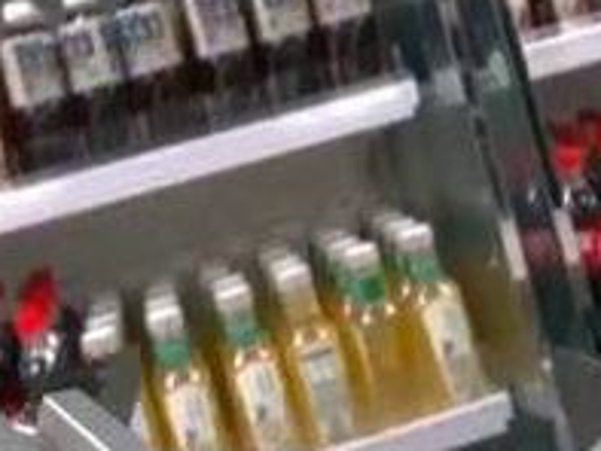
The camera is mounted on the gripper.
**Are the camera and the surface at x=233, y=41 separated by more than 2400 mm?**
nope

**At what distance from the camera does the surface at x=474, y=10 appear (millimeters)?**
about 1012 mm

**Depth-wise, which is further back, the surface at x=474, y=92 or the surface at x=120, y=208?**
the surface at x=120, y=208

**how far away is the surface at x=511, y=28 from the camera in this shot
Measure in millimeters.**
about 1006 mm

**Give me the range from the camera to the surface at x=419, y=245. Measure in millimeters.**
about 1137 mm

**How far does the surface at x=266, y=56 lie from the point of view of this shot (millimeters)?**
about 1131 mm

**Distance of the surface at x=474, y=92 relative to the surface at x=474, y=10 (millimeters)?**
about 84 mm

